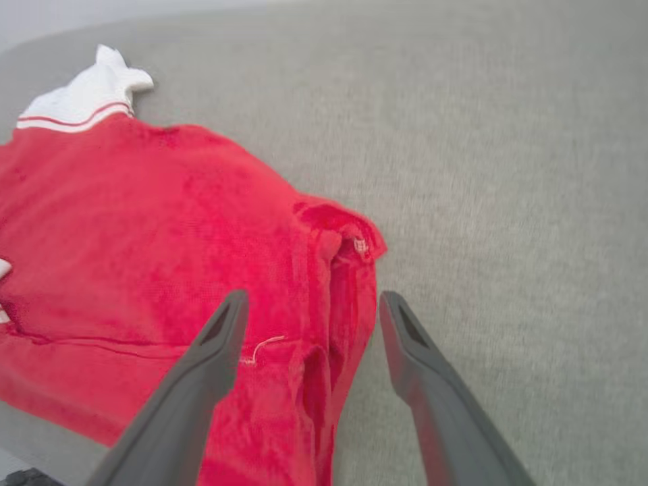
Question: farther from camera: point (494, 369) or point (25, 402)? Tell me briefly.
Answer: Point (25, 402), I'd say.

Question: camera to point (114, 160) distance pls
(Unit: millimeters) No need to be exact. Tell me briefly.
Answer: Looks like 285 mm.

Question: nearer the camera? point (383, 138) or point (341, 324)
Tell me briefly.
Answer: It's point (341, 324).

